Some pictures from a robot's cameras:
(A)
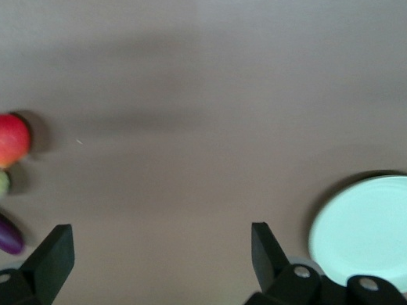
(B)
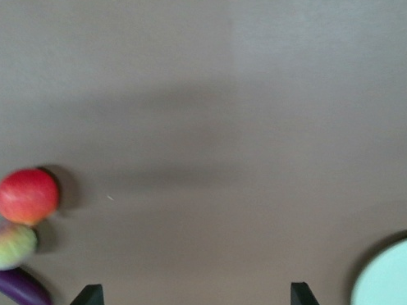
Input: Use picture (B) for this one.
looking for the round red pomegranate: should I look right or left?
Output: left
